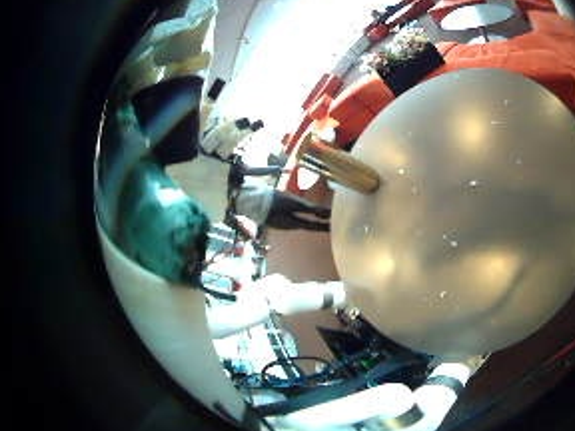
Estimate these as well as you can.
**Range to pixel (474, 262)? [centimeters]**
13.4 cm.

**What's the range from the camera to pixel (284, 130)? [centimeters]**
469.2 cm.

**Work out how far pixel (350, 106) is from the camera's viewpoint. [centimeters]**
126.4 cm.

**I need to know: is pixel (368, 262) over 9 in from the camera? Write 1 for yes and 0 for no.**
1

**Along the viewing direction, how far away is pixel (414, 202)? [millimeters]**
289 mm.

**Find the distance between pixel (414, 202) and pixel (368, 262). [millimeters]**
234 mm.

